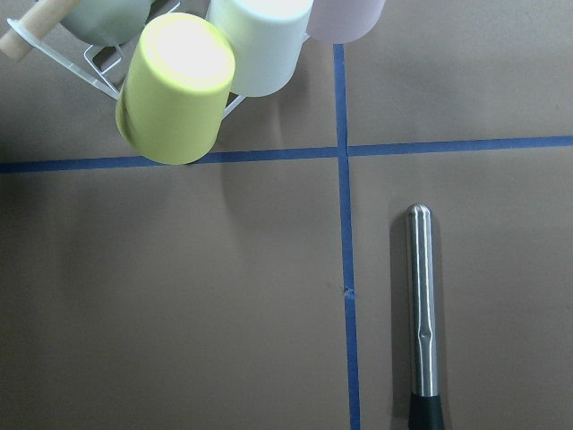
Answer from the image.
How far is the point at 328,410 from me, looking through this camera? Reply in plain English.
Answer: Its depth is about 396 mm.
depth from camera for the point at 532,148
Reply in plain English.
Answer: Roughly 393 mm.
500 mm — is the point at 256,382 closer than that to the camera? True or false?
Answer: true
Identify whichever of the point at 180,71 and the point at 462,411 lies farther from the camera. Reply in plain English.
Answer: That's the point at 462,411.
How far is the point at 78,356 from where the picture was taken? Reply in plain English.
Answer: About 398 mm from the camera.
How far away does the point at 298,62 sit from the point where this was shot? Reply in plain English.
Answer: Roughly 395 mm from the viewpoint.
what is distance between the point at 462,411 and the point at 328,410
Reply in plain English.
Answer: roughly 128 mm
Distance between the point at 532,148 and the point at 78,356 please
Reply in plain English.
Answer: Roughly 475 mm in a straight line.
